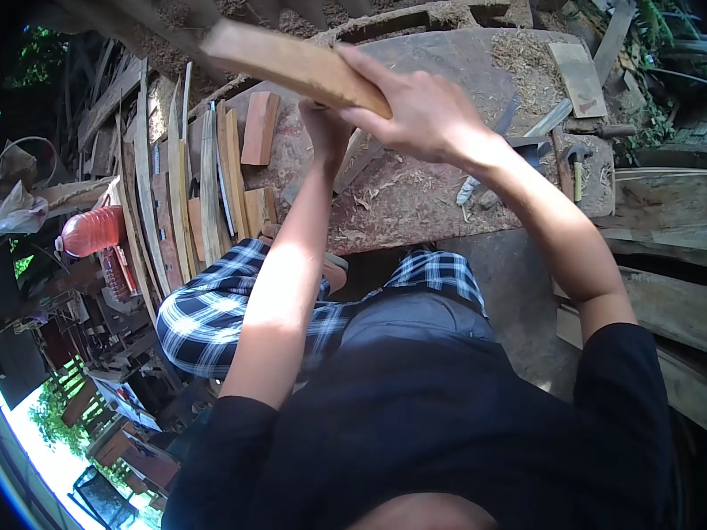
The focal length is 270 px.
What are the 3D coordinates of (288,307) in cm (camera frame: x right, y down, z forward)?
(-6.8, 4.5, 27.8)

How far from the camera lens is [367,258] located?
4.970 feet

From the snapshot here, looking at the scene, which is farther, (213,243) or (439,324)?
(213,243)

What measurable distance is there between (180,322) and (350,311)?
0.269 meters

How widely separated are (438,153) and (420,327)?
0.708ft

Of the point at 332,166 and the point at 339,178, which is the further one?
the point at 339,178

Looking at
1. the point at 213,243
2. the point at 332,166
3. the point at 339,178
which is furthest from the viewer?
the point at 213,243

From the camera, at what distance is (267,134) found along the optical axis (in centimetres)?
54.9

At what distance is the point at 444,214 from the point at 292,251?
0.391 metres

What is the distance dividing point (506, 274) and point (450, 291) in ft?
2.976

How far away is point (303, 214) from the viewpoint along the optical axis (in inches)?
11.82

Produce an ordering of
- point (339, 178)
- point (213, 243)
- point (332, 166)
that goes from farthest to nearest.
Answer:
point (213, 243) → point (339, 178) → point (332, 166)

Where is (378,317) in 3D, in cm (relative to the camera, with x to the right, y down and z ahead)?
(3.3, 7.0, 36.1)

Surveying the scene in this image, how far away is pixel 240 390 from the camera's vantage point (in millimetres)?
205

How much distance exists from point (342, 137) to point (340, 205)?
0.966ft

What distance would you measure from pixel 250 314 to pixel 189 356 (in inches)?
4.68

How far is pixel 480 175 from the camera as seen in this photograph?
0.651 ft

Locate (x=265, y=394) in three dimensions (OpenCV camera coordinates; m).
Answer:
(-0.077, 0.111, 0.207)

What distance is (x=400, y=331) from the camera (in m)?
0.323

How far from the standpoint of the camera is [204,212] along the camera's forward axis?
62.7 cm

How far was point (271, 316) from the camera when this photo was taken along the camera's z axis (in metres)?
0.271

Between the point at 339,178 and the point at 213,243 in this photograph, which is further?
the point at 213,243

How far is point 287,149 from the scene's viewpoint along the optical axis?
0.587 meters
